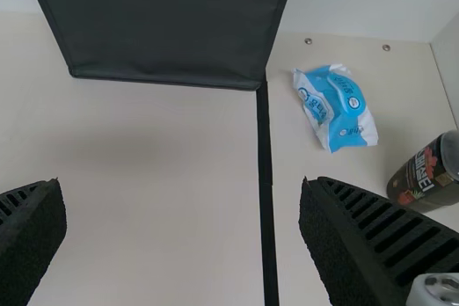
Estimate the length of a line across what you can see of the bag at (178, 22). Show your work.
Actual size ≈ 29.3 cm
Edge pixels: (48, 22), (279, 22)
Size in pixels = 279 - 48 = 231 px
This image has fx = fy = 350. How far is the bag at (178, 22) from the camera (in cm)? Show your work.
Depth = focal length * actual size / size in pixels = 350 * 29.3 / 231 = 44.4 cm
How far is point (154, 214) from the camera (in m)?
0.44
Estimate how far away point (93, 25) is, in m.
0.44
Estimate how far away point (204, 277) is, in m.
0.41
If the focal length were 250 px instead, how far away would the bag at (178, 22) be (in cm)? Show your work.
Depth = focal length * actual size / size in pixels = 250 * 29.3 / 231 = 31.7 cm
